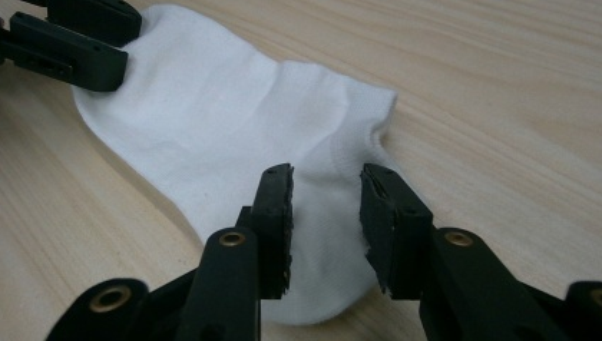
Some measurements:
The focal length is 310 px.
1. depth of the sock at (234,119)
Depth: 12 centimeters.
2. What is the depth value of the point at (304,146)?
Somewhere near 11 centimeters.
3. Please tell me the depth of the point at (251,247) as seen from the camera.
I'd say 6 centimeters.
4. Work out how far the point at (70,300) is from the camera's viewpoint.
Depth: 12 centimeters.
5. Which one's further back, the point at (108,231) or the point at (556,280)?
Farther: the point at (108,231)
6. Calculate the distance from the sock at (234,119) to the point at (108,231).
It's about 7 centimeters.
